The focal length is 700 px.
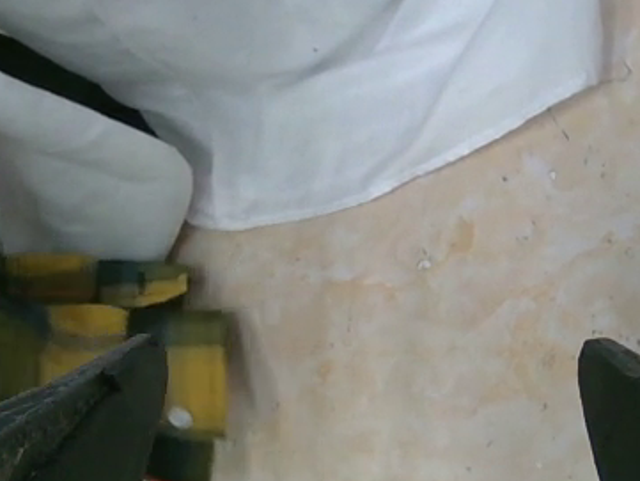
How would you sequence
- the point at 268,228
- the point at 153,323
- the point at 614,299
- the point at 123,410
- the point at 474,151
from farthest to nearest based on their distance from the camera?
the point at 268,228, the point at 153,323, the point at 474,151, the point at 614,299, the point at 123,410

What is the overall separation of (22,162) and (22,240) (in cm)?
5.7

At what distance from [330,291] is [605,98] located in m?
0.188

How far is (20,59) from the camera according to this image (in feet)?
1.304

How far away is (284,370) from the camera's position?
16.76 inches

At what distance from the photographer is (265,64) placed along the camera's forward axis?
435mm

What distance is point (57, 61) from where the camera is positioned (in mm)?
401

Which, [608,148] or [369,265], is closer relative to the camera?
[608,148]

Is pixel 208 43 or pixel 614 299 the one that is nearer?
pixel 614 299

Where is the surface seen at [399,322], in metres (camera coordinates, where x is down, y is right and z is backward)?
(0.045, 0.045, -0.384)

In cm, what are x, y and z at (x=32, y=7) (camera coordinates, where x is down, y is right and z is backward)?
(-11.1, -13.7, -35.0)

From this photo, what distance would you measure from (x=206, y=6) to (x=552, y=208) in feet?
0.706

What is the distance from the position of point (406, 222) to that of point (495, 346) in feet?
0.293

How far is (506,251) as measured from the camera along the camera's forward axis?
35.4 cm

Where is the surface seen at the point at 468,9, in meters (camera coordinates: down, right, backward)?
(-0.127, 0.083, -0.380)

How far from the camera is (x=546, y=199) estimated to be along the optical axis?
1.134 feet

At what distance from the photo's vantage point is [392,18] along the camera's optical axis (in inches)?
16.10

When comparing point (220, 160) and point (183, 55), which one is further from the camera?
point (220, 160)

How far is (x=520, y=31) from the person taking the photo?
0.354m

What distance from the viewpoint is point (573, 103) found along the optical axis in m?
0.348

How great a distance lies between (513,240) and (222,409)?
0.608 ft

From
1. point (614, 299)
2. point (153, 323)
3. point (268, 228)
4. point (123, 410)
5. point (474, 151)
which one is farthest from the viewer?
point (268, 228)

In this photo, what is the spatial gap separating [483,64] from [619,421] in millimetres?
277
